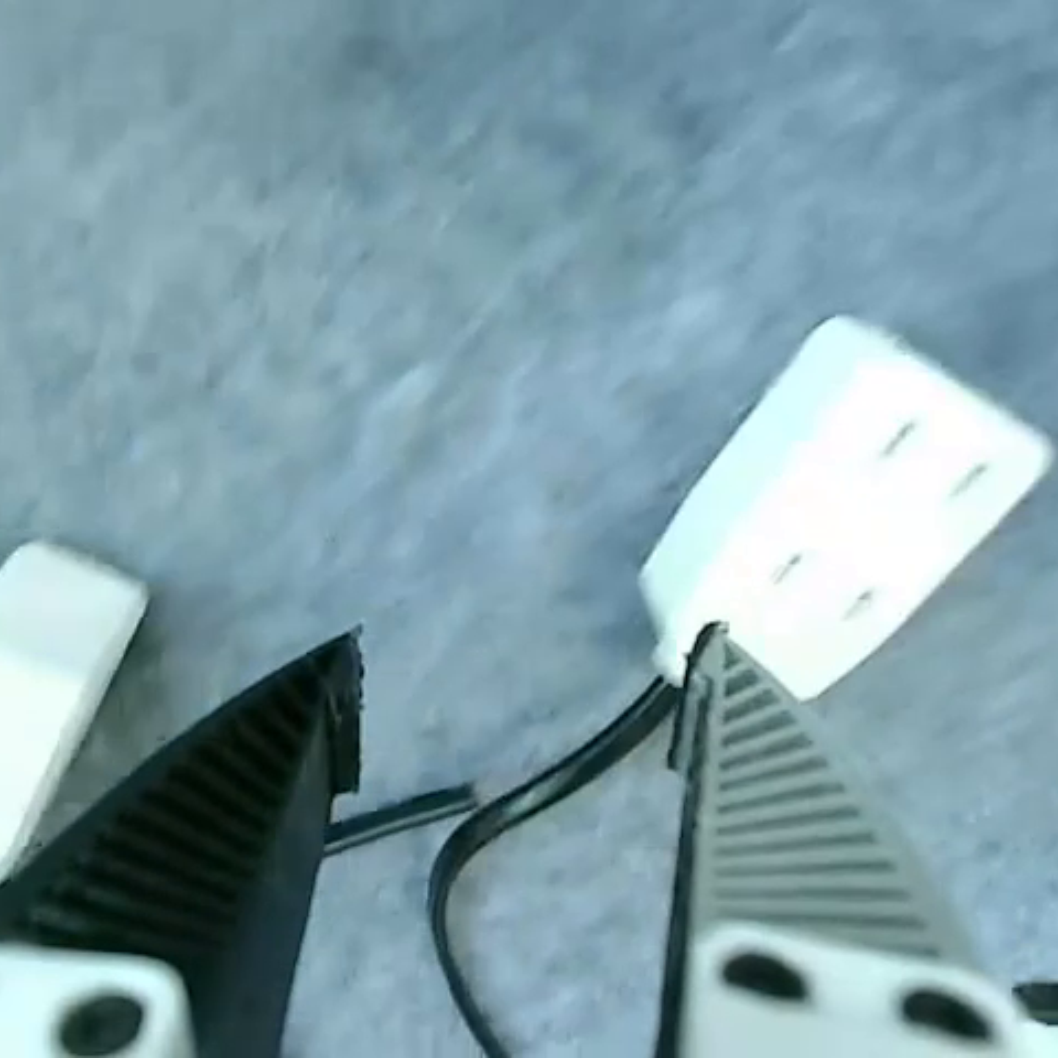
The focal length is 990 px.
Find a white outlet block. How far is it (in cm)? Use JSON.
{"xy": [869, 472], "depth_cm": 15.7}
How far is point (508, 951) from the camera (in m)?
0.21
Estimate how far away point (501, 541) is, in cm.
17.3
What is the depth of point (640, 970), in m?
0.21
